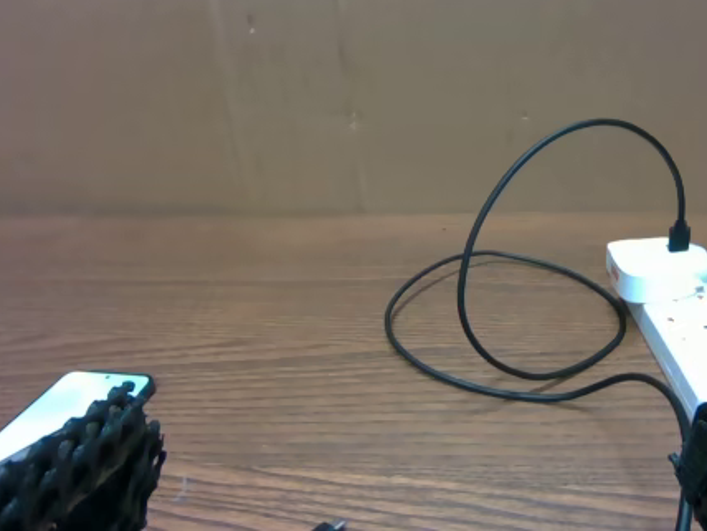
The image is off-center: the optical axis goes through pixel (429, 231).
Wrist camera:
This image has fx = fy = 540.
Describe the phone's position with the gripper's fingertips as the reference point: three values x, y, z in cm, camera axes x right, y down, z forward. (-24.7, 7.7, 28.5)
